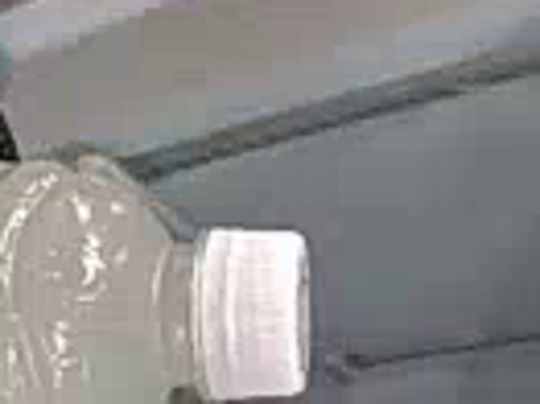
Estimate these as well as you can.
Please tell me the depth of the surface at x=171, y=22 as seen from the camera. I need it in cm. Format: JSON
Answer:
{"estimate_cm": 39.2}
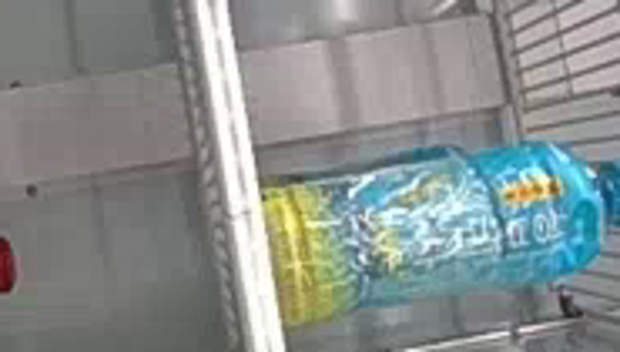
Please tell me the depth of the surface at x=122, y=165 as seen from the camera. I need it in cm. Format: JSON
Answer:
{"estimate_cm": 61.0}
